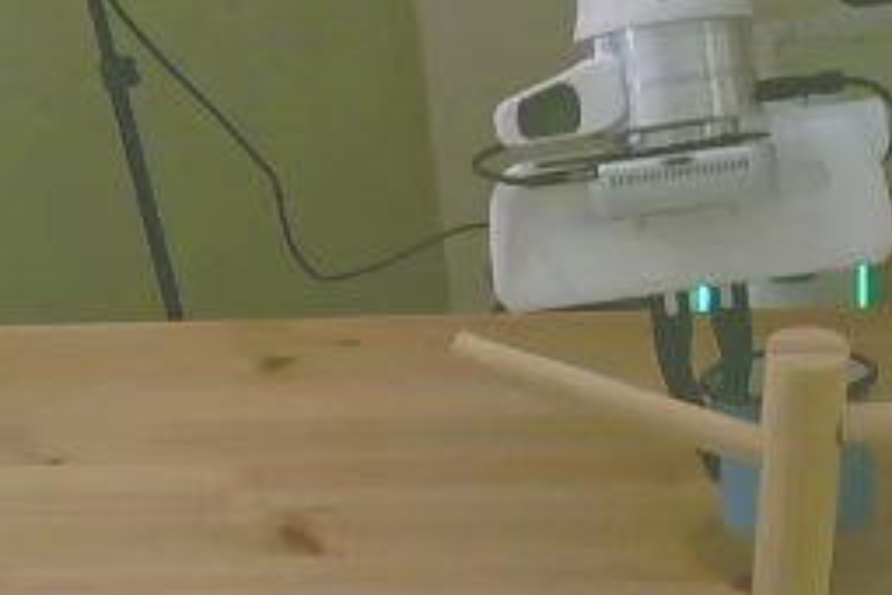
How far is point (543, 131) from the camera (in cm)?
65.2
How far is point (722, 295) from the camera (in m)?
0.681
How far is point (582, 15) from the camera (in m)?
0.654
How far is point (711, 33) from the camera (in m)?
0.633
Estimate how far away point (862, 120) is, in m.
0.667
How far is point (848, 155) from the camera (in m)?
0.657
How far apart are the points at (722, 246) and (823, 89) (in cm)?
9.0
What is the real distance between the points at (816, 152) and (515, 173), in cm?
14.5
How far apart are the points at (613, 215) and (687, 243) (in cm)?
3.8
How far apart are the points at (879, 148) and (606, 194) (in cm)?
13.5
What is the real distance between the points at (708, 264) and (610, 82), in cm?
10.0
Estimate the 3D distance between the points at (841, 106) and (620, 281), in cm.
13.6
